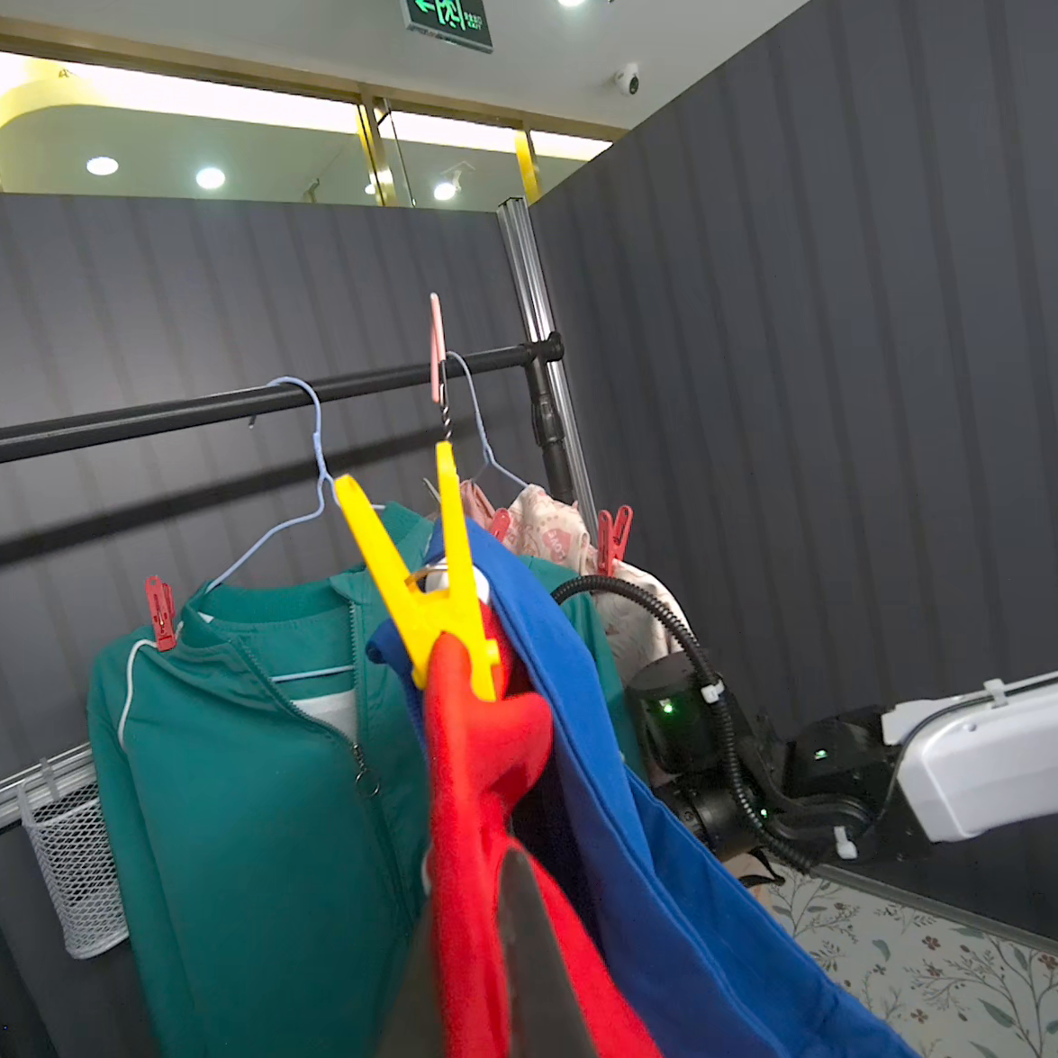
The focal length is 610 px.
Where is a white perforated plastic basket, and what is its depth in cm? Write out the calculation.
Pixel: (66, 823)
Edges: (57, 795), (93, 955)
Size in pixels = √((93 - 57)² + (955 - 795)²) = 164 px
Actual size ≈ 13.2 cm
Depth = focal length × actual size / size in pixels = 610 × 13.2 / 164 = 49.1 cm
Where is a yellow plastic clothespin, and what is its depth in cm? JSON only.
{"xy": [438, 613], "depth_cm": 12.1}
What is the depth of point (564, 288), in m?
0.921
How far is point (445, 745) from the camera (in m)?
0.094
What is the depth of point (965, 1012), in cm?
58.6
